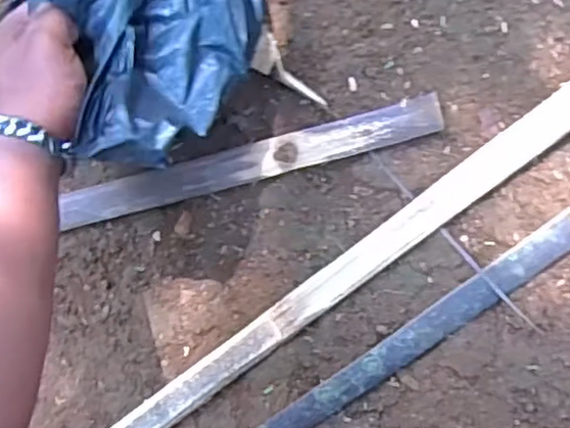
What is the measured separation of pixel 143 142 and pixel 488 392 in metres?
0.321

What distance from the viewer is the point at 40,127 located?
42.4cm

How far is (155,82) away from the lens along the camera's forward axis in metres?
0.455

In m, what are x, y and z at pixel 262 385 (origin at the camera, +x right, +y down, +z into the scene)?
(-0.018, 0.137, 0.553)

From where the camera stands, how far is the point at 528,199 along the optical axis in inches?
20.46

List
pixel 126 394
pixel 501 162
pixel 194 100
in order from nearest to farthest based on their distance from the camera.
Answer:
pixel 194 100 < pixel 501 162 < pixel 126 394

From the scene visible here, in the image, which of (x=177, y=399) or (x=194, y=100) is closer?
(x=194, y=100)

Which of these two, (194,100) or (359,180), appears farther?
(359,180)

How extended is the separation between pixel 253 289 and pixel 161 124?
0.182 metres

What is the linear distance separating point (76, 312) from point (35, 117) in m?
0.205

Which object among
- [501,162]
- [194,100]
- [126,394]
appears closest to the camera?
[194,100]

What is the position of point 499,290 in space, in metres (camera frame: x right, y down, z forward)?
(0.160, 0.057, 0.516)

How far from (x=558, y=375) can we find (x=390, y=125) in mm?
226

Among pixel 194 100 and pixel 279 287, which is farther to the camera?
pixel 279 287

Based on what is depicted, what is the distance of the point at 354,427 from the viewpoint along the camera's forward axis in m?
0.543

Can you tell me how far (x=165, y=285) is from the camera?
1.851 feet

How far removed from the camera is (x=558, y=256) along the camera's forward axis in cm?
51.0

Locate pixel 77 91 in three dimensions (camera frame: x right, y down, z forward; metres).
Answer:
(-0.134, -0.079, 0.445)

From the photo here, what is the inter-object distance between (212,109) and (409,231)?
17.7cm

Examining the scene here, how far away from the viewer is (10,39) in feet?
1.409

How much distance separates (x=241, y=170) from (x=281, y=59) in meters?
0.093

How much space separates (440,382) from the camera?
53.4 cm

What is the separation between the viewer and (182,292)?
0.560 meters
